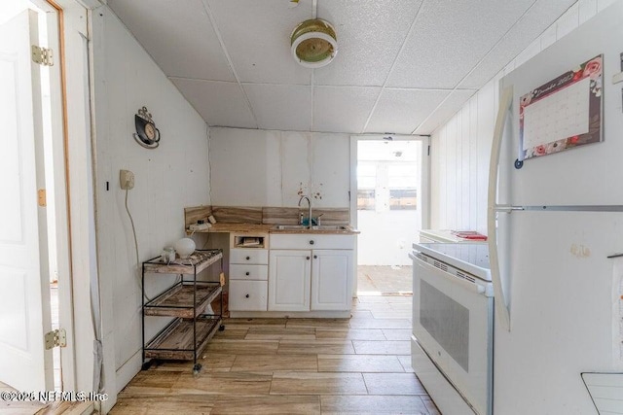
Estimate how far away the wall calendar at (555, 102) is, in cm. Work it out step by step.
Edge pixels: (602, 54), (517, 159)
Actual span: about 38.4 cm
Apparent span = sqrt((602 - 517)^2 + (159 - 54)^2) = 135 px
Focal length: about 250 px
Depth = focal length * actual span / apparent span = 250 * 38.4 / 135 = 71.1 cm
